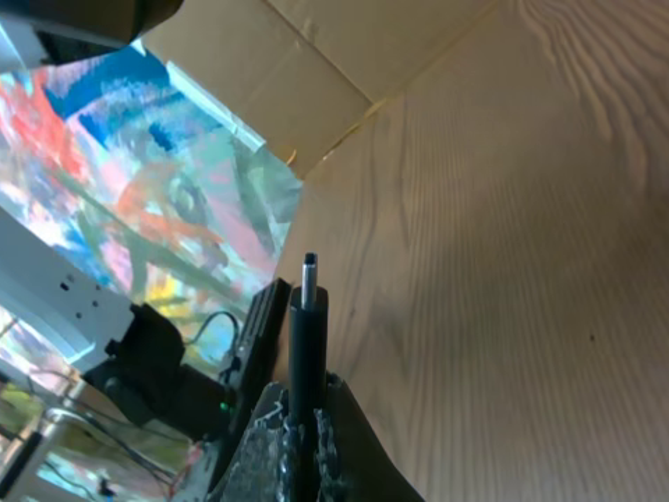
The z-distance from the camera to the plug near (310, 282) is 0.08 m.
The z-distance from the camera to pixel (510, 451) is 0.25 m.
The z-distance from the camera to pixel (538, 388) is 0.26 m.
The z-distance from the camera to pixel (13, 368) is 1.47 m.
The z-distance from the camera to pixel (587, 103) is 0.38 m.
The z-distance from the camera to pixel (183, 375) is 0.43 m.
